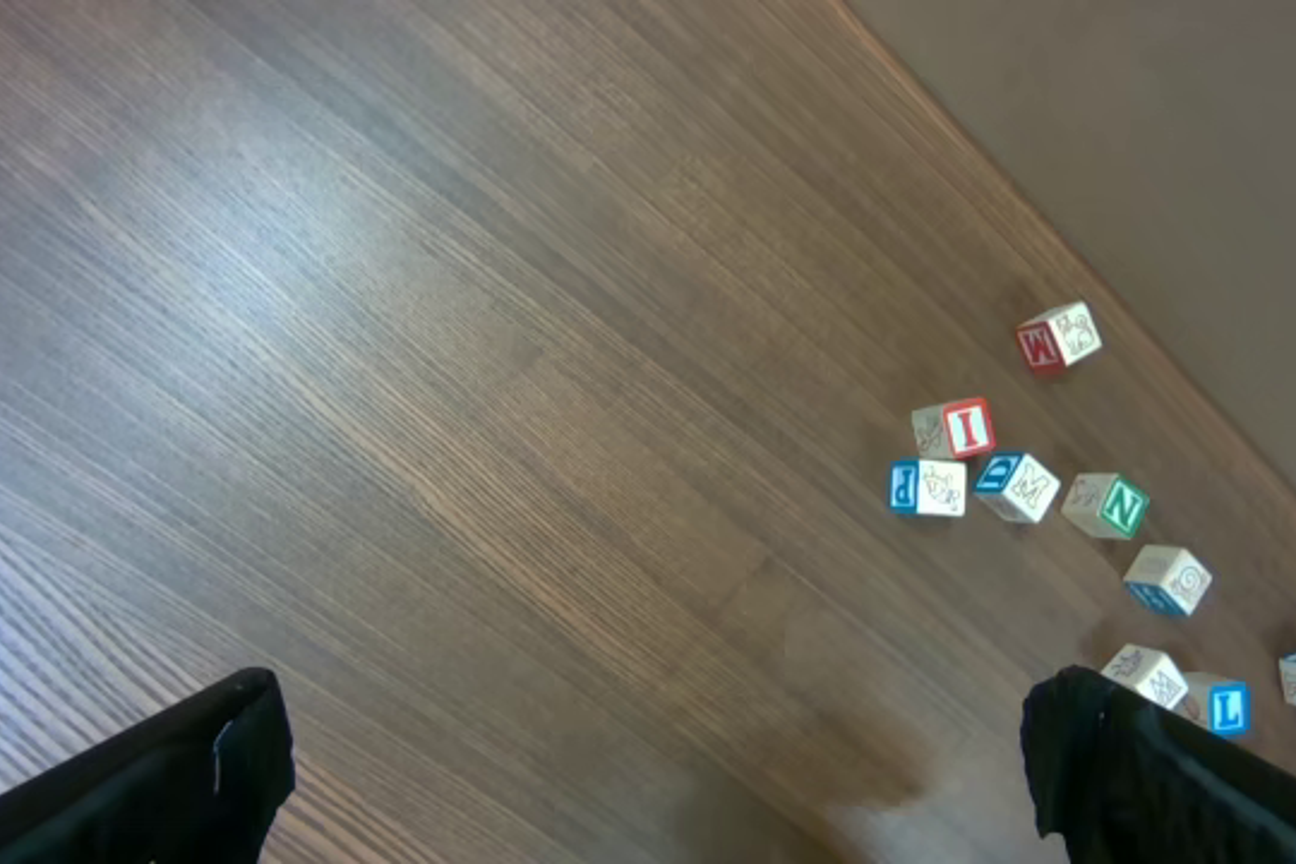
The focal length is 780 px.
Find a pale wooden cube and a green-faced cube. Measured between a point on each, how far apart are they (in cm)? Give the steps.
Pale wooden cube: pixel (1141, 668), depth ≈ 46.8 cm
Green-faced cube: pixel (1105, 507), depth ≈ 46.1 cm
Offset across the image ≈ 10.2 cm
Depth offset = 46.8 - 46.1 = 0.7 cm
Straight-line distance = sqrt(offset across the image^2 + depth offset^2) = sqrt(10.2^2 + 0.7^2) = 10.2 cm
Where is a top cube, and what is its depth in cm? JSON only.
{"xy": [1057, 337], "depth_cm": 45.9}
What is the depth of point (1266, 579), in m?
0.530
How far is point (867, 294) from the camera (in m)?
0.462
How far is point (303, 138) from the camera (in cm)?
38.2
